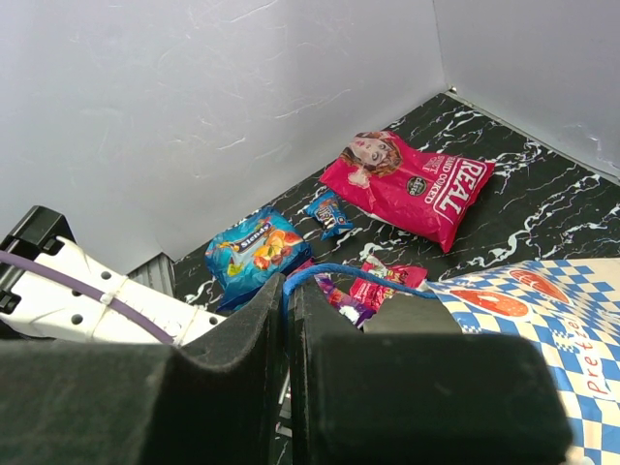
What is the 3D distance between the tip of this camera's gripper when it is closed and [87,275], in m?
0.195

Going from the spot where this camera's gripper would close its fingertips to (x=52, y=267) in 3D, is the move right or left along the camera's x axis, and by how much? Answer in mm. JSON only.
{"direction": "left", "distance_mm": 173}

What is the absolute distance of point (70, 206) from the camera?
0.700 metres

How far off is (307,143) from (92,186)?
0.423 meters

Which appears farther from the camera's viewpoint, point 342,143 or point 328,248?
point 342,143

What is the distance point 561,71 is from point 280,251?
1.675ft

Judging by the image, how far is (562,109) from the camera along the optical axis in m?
0.596

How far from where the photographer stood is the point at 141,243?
31.71 inches

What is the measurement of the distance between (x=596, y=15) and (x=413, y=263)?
39.7cm

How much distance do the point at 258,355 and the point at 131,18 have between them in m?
0.649

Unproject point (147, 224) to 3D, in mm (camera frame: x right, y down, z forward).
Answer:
(-336, -24, 784)

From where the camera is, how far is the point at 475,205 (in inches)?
24.35

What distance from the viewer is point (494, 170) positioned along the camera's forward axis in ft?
2.120

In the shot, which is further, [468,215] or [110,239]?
[110,239]

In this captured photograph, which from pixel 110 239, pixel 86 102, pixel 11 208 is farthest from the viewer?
pixel 110 239

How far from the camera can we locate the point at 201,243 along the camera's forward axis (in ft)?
2.822

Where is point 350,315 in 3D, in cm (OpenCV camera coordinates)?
(5.7, 11.3, 54.6)

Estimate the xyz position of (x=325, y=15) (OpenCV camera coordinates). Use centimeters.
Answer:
(2.7, -38.7, 66.5)

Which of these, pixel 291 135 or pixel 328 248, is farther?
pixel 291 135

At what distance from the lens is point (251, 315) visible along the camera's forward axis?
10.0 centimetres

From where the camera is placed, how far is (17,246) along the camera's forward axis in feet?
0.872

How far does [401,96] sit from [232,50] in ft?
1.235

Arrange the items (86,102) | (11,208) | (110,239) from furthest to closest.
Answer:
(110,239) > (11,208) > (86,102)

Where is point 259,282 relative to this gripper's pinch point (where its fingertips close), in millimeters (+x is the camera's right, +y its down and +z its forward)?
(-77, 60, 482)

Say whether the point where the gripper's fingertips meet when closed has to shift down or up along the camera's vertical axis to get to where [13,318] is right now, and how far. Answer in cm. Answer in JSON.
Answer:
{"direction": "down", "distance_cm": 3.7}

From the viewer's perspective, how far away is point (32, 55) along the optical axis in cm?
54.6

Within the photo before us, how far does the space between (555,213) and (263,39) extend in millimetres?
546
